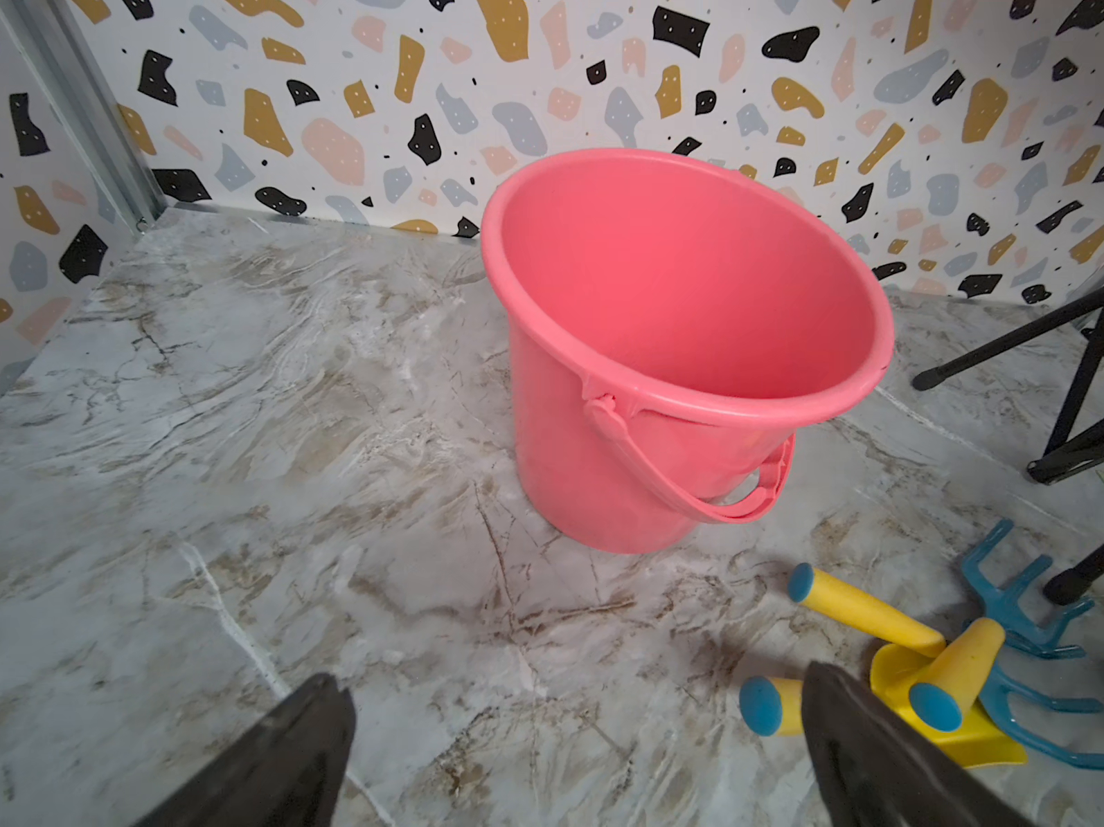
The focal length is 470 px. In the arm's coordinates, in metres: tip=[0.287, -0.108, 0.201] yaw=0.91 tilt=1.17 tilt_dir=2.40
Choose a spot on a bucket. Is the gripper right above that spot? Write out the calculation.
Bucket: pixel (703, 326)
Where the gripper would land: (506, 785)
Gap right in the picture ~ 0.116 m
Gap up in the picture ~ 0.260 m
Picture right, in the arm's axes = (cos(yaw), sin(yaw)) = (cos(0.91), sin(0.91)) = (0.614, 0.790)
Picture up, in the arm's axes = (-sin(yaw), cos(yaw)) = (-0.790, 0.614)
Move = gap right * picture right + gap up * picture up = 0.116 * (0.614, 0.790) + 0.260 * (-0.790, 0.614) = (-0.134, 0.251) m
Goal = tip + move = (0.287, -0.108) + (-0.134, 0.251) = (0.153, 0.143) m
Length of the move = sqrt((-0.134)**2 + 0.251**2) = 0.285 m
Lined up (within 0.02 m)? 0.285 >= 0.02, so no
